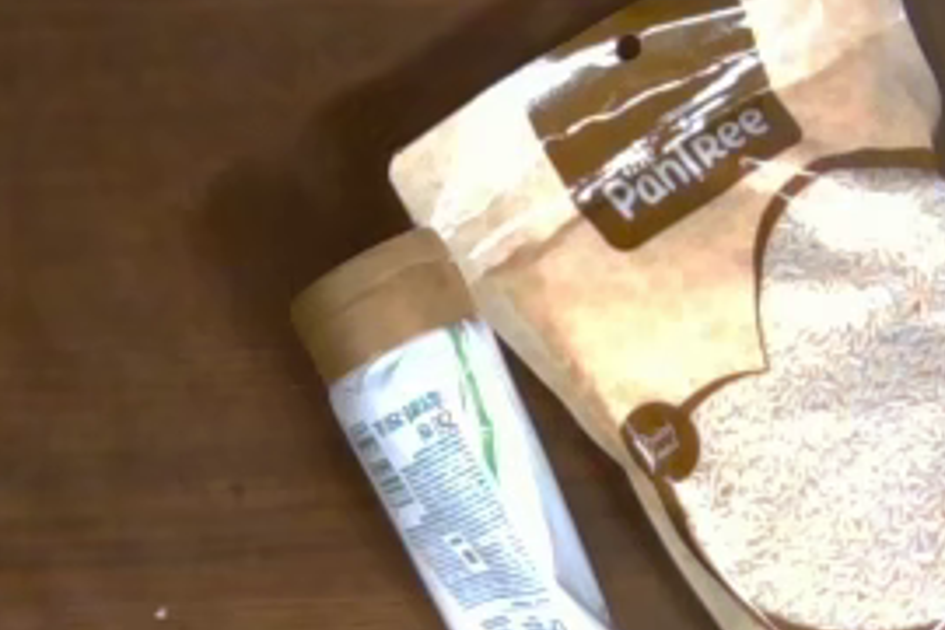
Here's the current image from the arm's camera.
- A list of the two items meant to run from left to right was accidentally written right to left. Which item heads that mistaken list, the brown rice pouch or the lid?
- the brown rice pouch
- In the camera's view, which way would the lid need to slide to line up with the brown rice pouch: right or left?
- right
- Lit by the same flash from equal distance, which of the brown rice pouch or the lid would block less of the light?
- the lid
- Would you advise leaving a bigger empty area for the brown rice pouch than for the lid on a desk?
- yes
